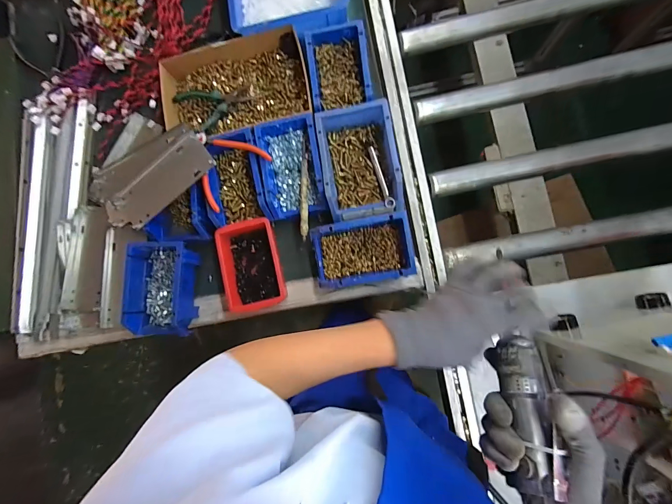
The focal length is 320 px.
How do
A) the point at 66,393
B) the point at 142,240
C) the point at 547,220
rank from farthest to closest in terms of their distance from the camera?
the point at 66,393, the point at 547,220, the point at 142,240

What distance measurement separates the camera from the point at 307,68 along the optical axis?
1.813 feet

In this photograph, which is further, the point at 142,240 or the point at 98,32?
the point at 98,32

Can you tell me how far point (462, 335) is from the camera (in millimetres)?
325

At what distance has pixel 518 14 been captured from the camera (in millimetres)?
632

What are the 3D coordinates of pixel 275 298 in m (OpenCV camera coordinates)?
(-0.099, 0.076, 0.534)

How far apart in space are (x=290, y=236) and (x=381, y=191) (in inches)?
7.34

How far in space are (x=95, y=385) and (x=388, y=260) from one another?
4.969 ft

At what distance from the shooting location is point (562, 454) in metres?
0.290

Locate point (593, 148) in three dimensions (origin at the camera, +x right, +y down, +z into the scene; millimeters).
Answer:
(462, -186, 582)

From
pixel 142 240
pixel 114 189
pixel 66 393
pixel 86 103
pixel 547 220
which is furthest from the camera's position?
pixel 66 393

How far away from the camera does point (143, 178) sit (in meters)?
0.522

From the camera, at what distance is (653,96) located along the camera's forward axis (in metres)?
1.123

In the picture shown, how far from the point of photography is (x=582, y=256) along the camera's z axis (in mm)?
1124

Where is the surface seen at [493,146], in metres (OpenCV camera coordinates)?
(0.403, -0.269, 0.830)

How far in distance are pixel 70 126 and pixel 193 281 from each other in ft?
1.327

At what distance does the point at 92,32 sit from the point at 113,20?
0.048 m

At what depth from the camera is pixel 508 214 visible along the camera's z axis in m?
0.831

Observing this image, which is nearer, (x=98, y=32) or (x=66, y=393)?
(x=98, y=32)

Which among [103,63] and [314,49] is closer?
[314,49]

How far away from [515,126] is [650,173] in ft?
1.558

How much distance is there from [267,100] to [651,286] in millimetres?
757

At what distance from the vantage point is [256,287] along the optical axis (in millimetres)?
576
